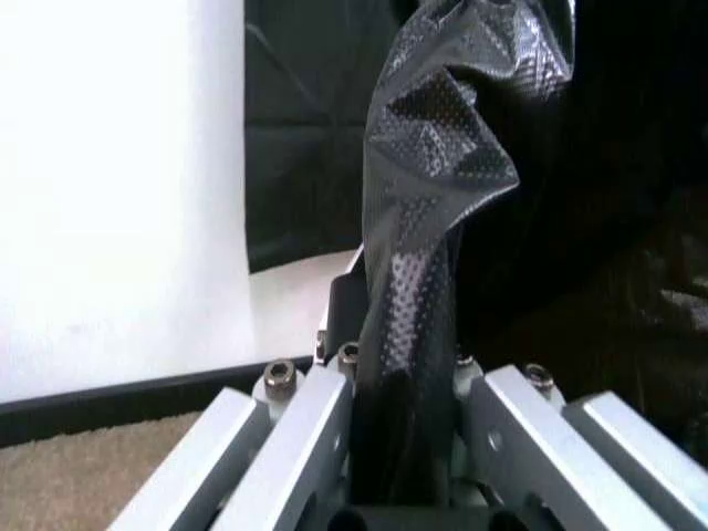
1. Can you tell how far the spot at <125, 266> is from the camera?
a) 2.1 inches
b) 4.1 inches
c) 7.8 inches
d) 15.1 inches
d
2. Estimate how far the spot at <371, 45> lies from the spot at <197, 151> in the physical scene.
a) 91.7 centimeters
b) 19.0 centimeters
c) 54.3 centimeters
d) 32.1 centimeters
b
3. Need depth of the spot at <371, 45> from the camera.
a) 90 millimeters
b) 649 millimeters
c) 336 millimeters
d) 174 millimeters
c
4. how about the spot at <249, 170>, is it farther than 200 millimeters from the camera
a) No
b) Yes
b
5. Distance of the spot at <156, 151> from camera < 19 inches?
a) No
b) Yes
b
